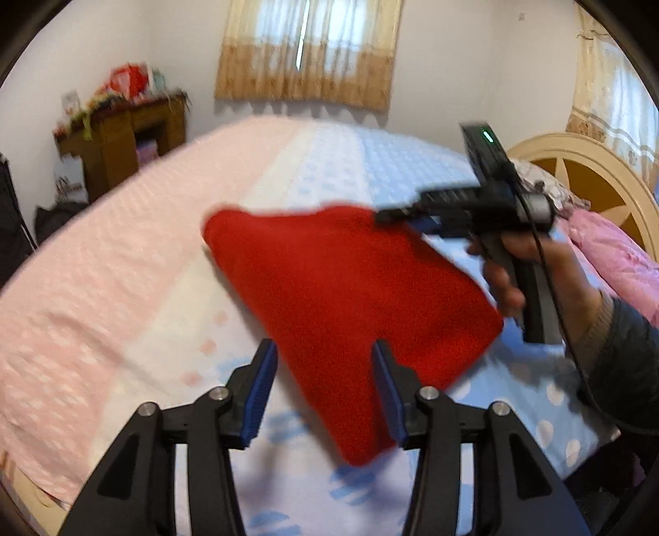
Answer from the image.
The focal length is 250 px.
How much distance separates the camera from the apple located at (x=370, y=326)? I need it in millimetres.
Not in this picture.
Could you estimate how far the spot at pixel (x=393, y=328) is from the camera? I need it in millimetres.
149 millimetres.
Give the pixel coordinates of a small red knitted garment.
(x=341, y=297)
